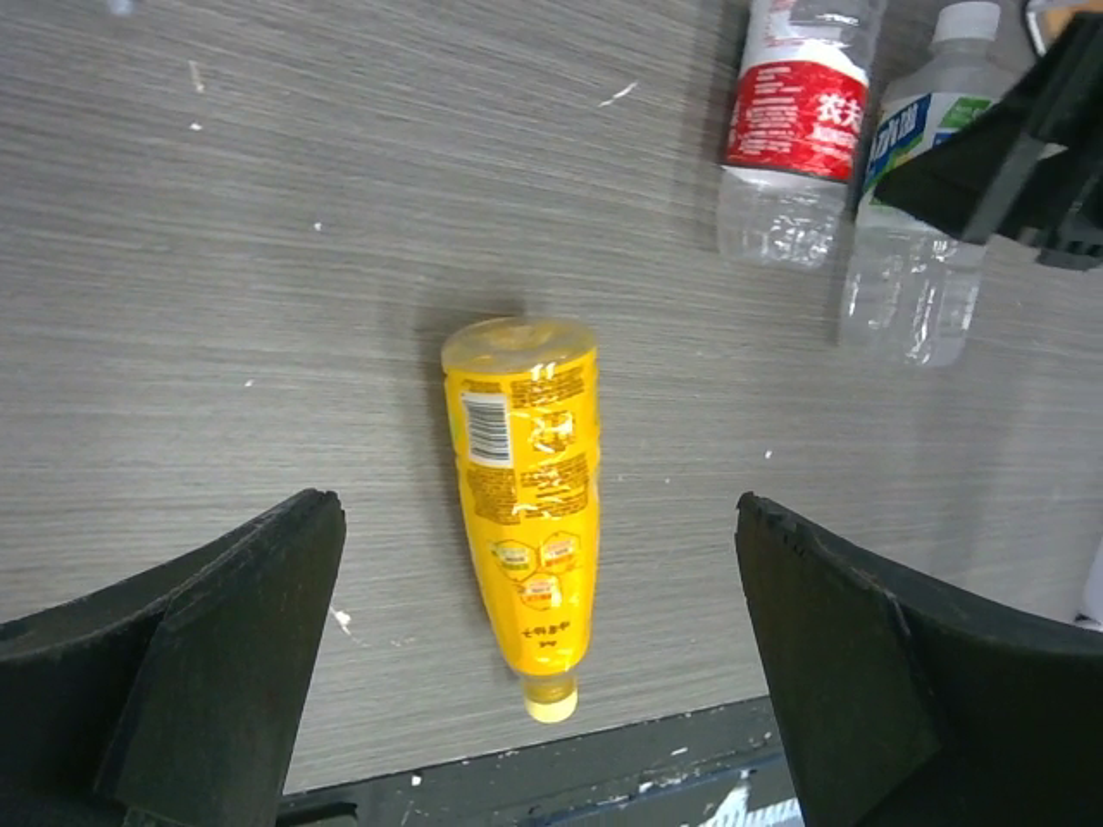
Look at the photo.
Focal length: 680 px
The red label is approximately 6 cm in width.
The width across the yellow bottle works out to 6 cm.
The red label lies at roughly 31 cm from the camera.
